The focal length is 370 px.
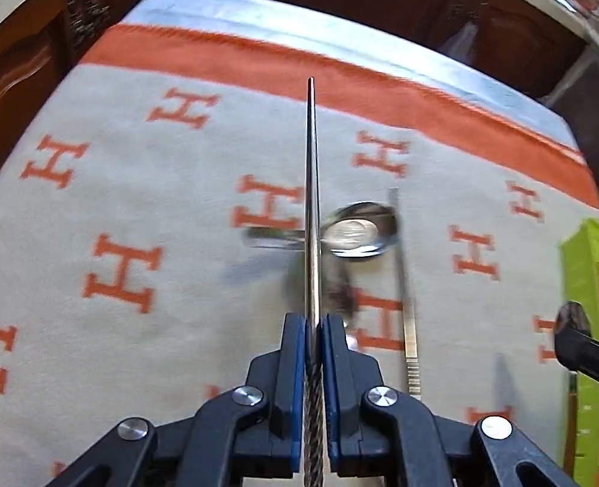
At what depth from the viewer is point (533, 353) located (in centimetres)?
25.4

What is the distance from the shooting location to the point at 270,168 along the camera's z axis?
273 mm

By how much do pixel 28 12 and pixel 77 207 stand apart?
0.921 ft

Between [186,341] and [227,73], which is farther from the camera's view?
[227,73]

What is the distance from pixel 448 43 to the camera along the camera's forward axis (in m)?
0.790

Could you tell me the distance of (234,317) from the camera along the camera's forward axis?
0.217 metres

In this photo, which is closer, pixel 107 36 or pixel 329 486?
pixel 329 486

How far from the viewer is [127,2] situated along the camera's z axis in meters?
0.510

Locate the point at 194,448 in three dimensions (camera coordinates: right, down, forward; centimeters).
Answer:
(-2.1, 4.1, 6.3)

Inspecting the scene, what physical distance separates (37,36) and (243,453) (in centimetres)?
48.8

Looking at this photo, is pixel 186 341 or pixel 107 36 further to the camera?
pixel 107 36

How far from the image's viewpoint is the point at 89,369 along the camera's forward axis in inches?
7.07

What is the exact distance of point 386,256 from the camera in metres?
0.261

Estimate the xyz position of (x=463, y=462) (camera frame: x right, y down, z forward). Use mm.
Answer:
(36, 49, 65)

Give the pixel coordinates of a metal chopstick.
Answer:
(312, 186)

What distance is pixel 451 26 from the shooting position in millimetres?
754

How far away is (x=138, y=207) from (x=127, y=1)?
0.536 meters

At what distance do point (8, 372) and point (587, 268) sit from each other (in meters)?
0.464
